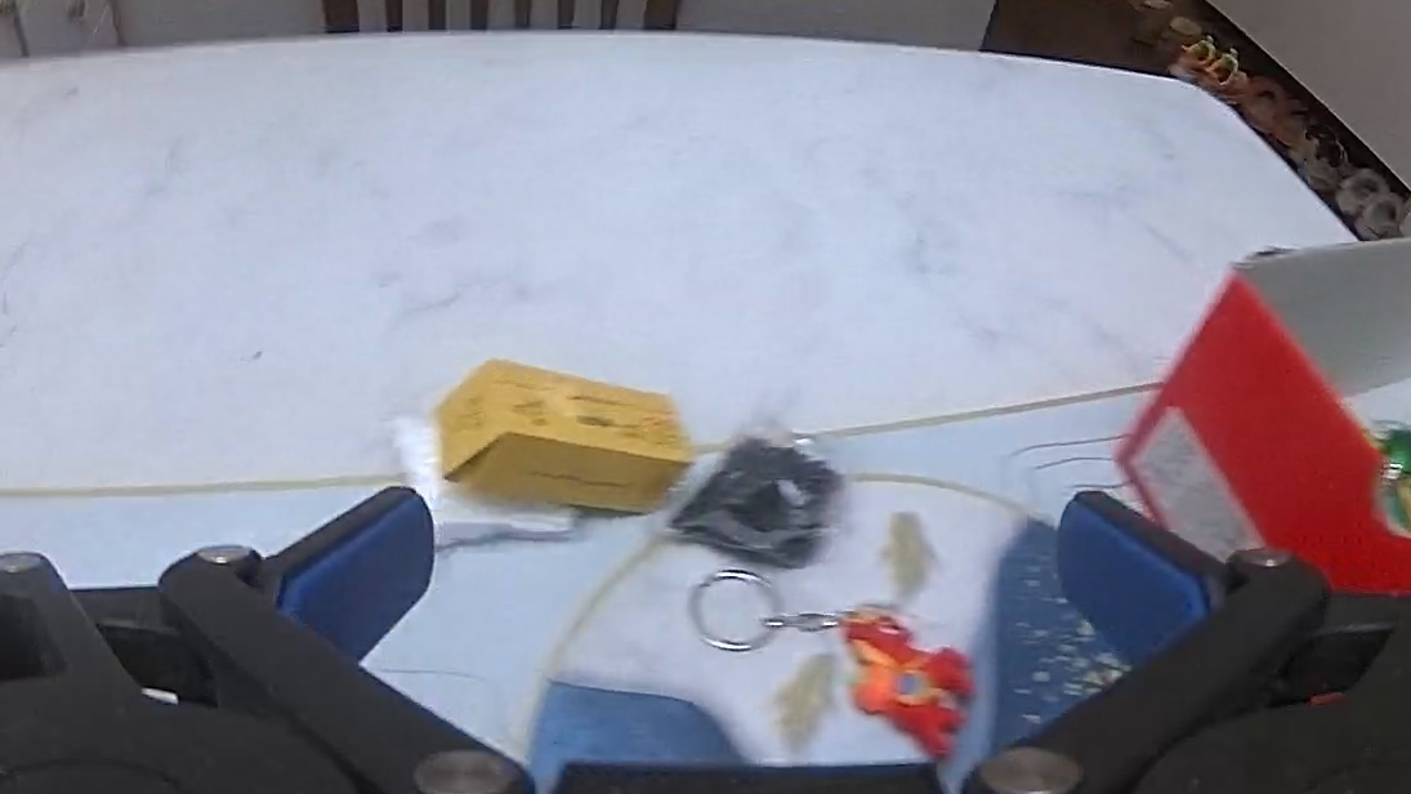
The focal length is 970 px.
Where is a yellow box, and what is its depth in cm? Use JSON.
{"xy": [525, 433], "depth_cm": 27.7}
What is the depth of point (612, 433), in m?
0.299
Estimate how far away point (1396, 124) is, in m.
1.861
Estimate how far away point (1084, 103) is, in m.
0.604
